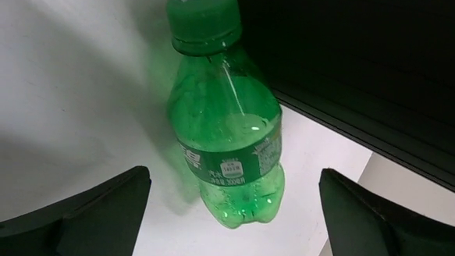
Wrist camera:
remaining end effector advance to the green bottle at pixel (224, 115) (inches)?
0.7 in
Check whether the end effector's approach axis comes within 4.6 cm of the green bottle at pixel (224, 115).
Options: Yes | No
Yes
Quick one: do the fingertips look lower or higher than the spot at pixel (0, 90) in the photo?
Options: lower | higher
lower
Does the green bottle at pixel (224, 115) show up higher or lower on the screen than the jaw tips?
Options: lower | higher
higher
